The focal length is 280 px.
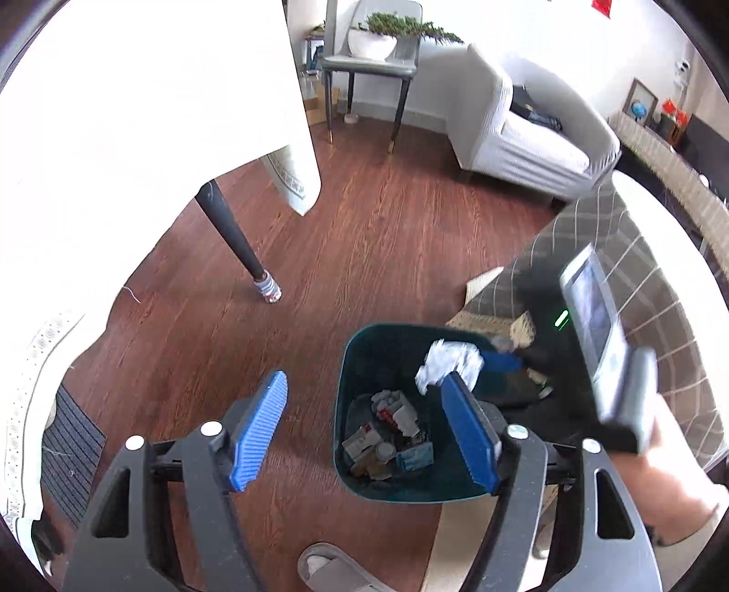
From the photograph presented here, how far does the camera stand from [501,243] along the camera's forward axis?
2.978 feet

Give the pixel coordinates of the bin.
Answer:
[360, 364]

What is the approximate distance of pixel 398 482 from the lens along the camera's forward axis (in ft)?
1.549

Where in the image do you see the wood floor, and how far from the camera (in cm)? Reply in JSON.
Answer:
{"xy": [374, 236], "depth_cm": 85.3}

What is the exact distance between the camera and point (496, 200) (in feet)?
3.485

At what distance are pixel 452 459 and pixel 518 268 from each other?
0.372 metres

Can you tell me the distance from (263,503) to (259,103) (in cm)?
67.1

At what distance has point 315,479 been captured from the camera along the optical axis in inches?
18.97

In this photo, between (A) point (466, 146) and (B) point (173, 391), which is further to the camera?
(A) point (466, 146)

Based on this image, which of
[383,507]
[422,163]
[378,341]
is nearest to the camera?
[378,341]

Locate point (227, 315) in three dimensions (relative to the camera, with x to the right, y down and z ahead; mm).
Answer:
(-346, 36, 659)

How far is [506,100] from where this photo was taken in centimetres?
68.4

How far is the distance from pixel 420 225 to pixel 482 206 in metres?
0.342

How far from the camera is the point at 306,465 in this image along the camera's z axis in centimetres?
49.6

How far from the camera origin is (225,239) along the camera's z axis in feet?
1.553

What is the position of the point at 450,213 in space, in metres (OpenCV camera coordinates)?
(0.325, -0.326, 0.963)

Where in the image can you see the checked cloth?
[661, 291]

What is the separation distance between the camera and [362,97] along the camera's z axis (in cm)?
134.6

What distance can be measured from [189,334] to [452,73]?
1.688m
